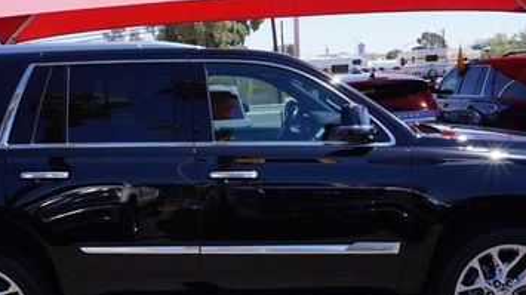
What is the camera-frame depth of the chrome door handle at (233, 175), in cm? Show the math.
Opposite edges: (209, 175), (258, 174)
True size across the view ≈ 26.4 cm
Size in the image = √((258 - 209)² + (175 - 174)²) = 49 px
Focal length ≈ 630 px
Depth = focal length × true size / size in the image = 630 × 26.4 / 49 = 339.4 cm
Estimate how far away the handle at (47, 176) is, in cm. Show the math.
Opposite edges: (19, 175), (69, 175)
True size across the view ≈ 26.8 cm
Size in the image = 69 - 19 = 50 px
Depth = focal length × true size / size in the image = 630 × 26.8 / 50 = 337.7 cm
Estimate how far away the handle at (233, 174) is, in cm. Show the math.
Opposite edges: (209, 176), (258, 174)
True size across the view ≈ 26.5 cm
Size in the image = √((258 - 209)² + (176 - 174)²) = 49 px
Depth = focal length × true size / size in the image = 630 × 26.5 / 49 = 340.7 cm
